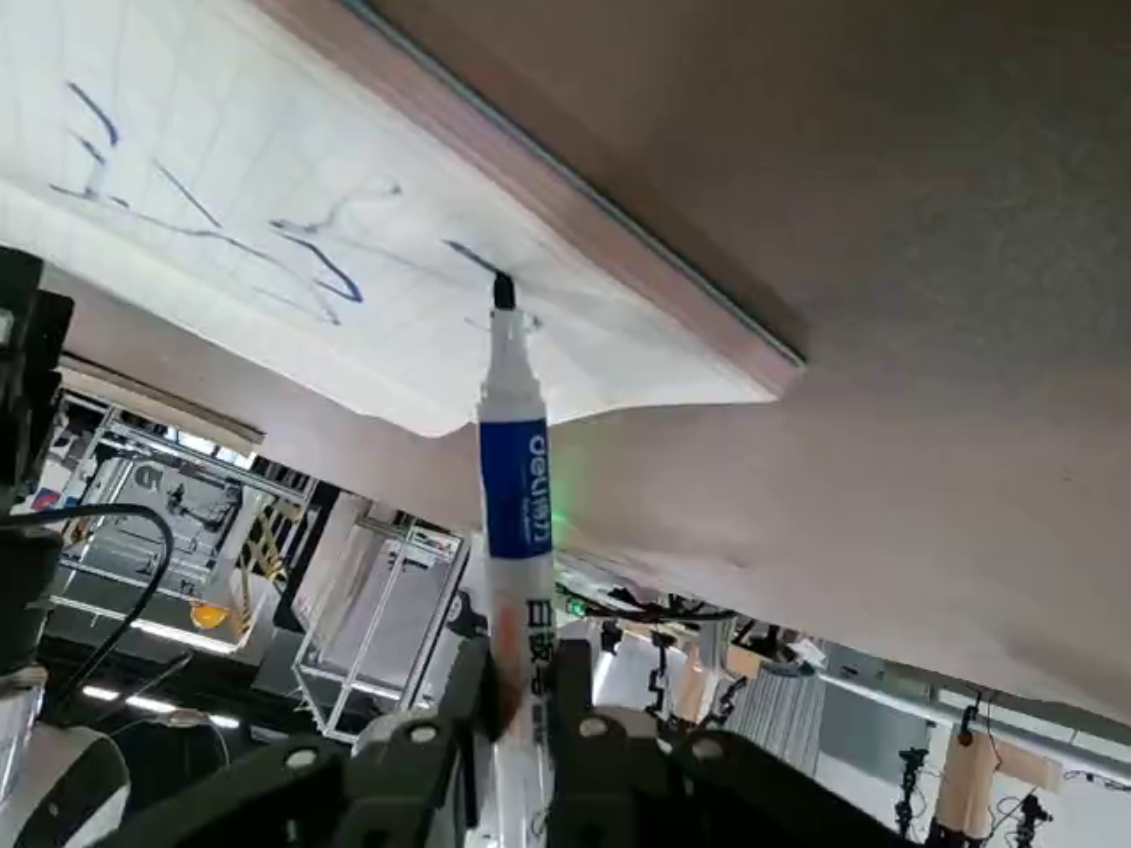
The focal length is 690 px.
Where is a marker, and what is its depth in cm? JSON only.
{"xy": [513, 407], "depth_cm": 12.3}
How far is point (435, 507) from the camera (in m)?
0.969
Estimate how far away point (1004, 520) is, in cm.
19.8
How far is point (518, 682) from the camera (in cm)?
13.3
